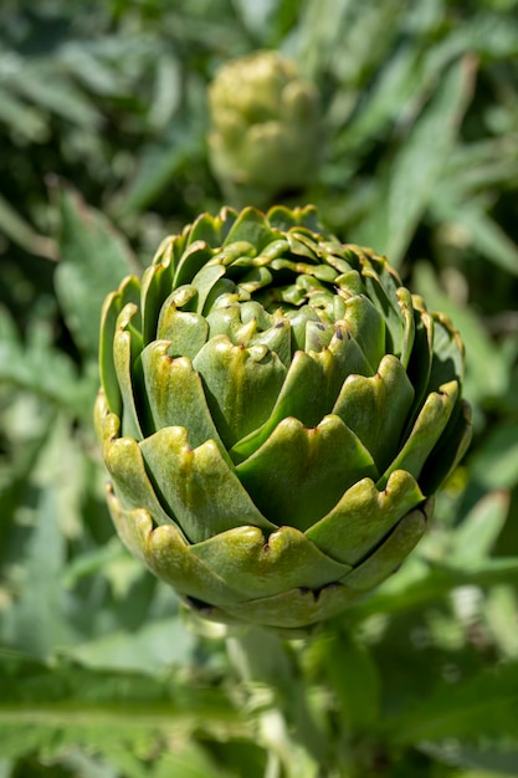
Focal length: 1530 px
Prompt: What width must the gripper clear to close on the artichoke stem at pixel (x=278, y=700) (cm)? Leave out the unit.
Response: 1.8

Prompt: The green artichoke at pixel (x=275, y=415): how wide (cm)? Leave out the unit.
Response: 9.2

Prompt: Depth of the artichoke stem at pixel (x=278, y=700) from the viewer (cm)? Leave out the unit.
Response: 45.3

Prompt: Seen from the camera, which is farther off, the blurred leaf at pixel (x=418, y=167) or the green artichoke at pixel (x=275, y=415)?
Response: blurred leaf

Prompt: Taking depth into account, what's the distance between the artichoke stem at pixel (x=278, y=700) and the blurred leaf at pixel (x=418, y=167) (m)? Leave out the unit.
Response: 0.214

